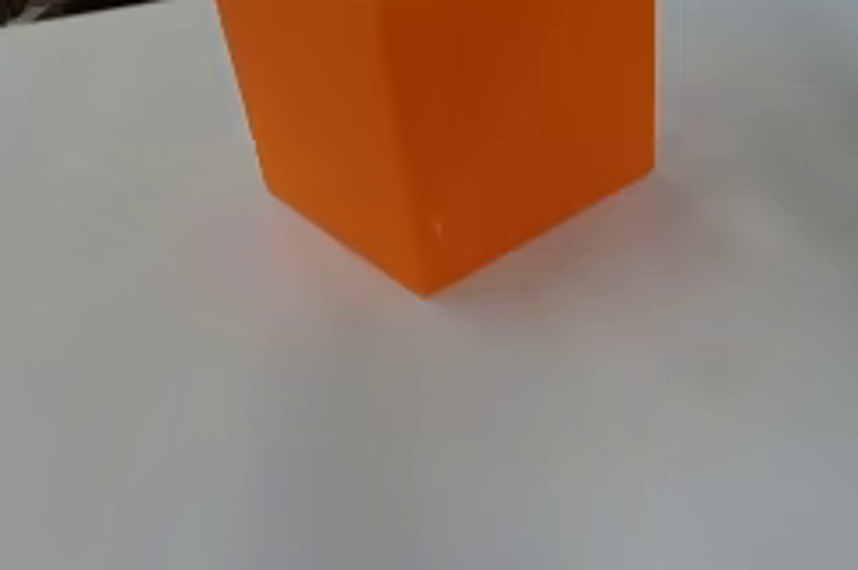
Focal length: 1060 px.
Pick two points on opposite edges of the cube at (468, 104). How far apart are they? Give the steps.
Real size ~ 6.6 cm
Endpoints: (246, 104), (653, 104)
Apparent size = 653 - 246 = 407 px
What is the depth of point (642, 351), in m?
0.145
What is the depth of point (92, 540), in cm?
13.2
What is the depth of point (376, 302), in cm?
16.2
